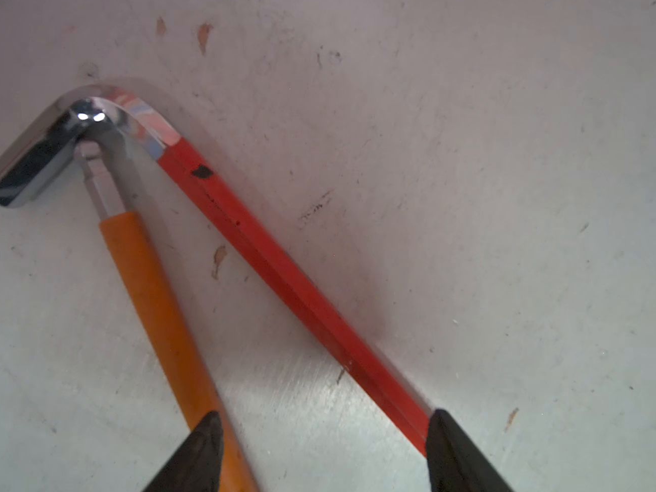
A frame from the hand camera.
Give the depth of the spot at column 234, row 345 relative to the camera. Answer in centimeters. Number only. 12
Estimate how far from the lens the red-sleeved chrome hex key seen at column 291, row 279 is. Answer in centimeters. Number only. 11
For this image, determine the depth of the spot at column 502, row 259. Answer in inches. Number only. 5
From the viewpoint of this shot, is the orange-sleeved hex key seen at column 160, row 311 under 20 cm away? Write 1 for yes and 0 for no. 1
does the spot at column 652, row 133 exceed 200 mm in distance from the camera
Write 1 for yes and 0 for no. 0
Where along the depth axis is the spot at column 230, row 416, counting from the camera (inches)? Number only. 5
